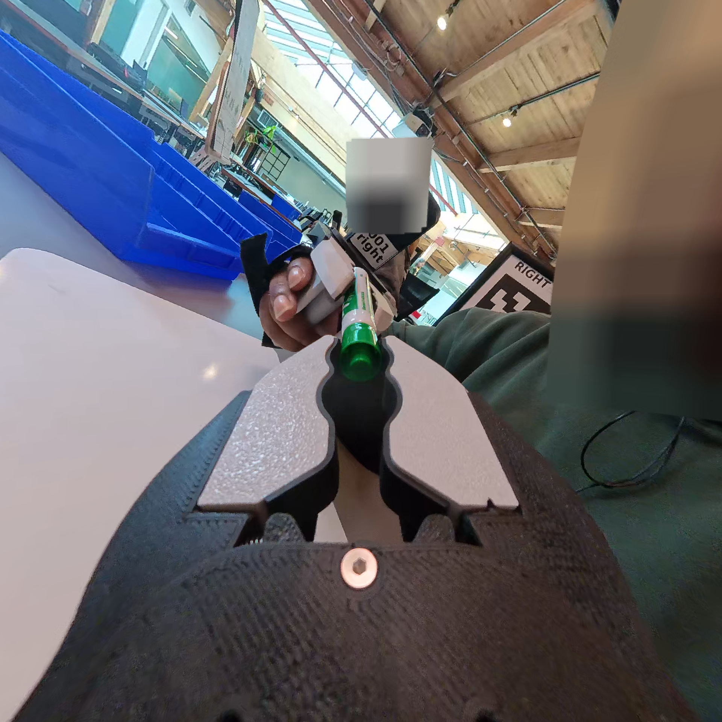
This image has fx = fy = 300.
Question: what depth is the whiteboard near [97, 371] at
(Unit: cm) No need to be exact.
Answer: 19

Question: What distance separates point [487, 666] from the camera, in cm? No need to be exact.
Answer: 4

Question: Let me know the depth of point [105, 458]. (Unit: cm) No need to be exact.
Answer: 15

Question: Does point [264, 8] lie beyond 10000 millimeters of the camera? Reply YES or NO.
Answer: NO

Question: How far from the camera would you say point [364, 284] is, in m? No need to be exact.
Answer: 0.18

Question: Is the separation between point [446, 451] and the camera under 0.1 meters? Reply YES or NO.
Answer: YES

